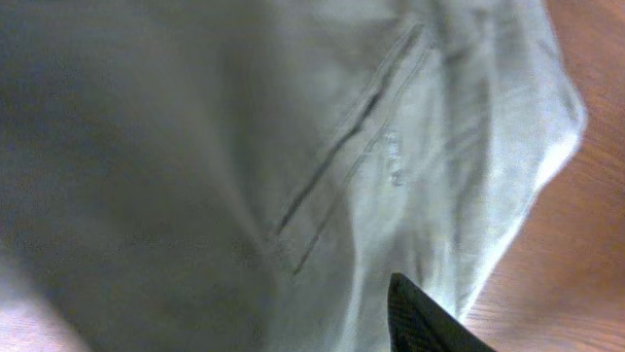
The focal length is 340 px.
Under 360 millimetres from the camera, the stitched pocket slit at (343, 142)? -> Yes
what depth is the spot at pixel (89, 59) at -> Around 13.9 centimetres
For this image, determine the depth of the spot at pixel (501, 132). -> Around 24.2 centimetres
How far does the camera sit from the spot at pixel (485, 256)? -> Around 28.7 centimetres
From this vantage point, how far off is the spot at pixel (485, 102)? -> Around 23.2 centimetres
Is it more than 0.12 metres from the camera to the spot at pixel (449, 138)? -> Yes
